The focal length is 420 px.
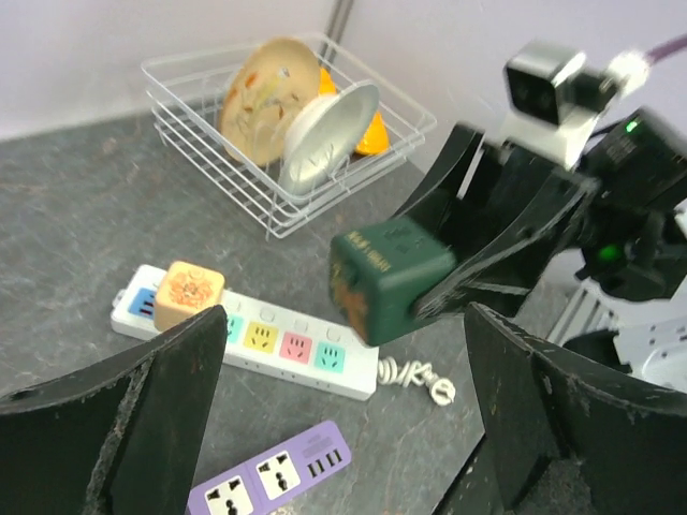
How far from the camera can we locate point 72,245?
49.9 cm

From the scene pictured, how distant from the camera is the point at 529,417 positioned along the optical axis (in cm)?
9.5

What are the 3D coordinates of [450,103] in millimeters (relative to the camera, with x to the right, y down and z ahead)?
(198, -307, 826)

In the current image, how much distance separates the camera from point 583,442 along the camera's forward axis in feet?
0.24

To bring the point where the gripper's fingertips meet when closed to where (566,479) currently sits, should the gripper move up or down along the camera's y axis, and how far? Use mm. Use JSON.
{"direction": "down", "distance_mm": 23}

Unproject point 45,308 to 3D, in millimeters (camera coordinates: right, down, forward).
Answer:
(-324, 53, 445)

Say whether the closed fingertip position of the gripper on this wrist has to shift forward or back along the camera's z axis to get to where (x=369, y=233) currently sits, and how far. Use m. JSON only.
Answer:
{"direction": "forward", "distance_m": 0.109}

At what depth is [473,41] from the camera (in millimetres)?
750

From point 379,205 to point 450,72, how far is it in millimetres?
300

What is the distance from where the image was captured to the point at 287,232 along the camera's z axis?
628 mm

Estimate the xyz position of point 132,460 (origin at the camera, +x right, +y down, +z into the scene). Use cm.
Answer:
(-4.5, 4.1, 8.5)

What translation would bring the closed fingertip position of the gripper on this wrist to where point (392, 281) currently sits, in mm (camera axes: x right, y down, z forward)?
(25, -7, 78)

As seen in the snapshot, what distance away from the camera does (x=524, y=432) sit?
0.10 metres

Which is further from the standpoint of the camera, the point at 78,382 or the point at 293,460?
the point at 293,460

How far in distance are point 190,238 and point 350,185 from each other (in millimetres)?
296

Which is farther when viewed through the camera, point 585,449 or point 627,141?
point 627,141

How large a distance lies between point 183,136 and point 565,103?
1.935 feet

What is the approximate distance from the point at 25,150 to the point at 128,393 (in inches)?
25.00

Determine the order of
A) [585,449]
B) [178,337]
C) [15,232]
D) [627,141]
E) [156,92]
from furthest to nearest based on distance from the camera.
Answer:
[156,92] → [15,232] → [627,141] → [178,337] → [585,449]

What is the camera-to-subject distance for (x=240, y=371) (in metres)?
0.48

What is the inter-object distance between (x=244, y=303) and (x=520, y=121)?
353mm

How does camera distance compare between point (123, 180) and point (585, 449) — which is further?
point (123, 180)

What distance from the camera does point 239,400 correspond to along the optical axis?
45.8cm

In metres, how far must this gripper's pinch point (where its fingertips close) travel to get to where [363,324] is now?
0.10

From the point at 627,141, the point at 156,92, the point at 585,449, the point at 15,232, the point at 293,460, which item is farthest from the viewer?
the point at 156,92

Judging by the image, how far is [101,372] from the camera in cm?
8.7

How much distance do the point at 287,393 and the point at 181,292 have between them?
0.549 ft
